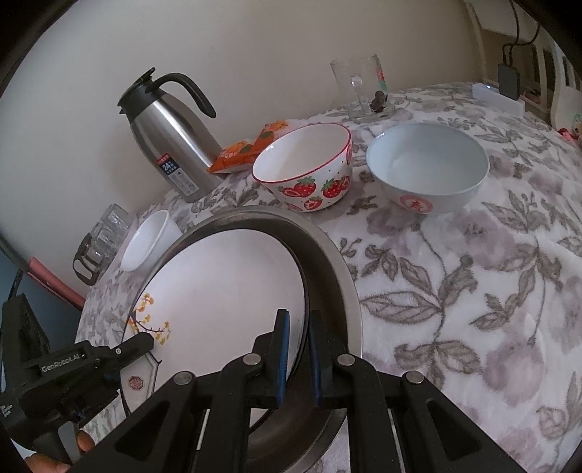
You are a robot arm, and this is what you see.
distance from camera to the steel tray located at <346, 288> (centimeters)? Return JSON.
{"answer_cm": 11.3}
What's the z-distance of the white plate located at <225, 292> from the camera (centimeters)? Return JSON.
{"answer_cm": 17.8}
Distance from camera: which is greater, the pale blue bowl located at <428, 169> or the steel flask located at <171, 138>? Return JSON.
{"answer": "steel flask"}
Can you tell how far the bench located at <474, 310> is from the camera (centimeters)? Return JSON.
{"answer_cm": 11.5}
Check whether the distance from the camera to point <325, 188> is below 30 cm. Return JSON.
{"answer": true}
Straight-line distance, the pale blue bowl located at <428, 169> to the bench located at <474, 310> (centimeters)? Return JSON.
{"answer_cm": 14.0}
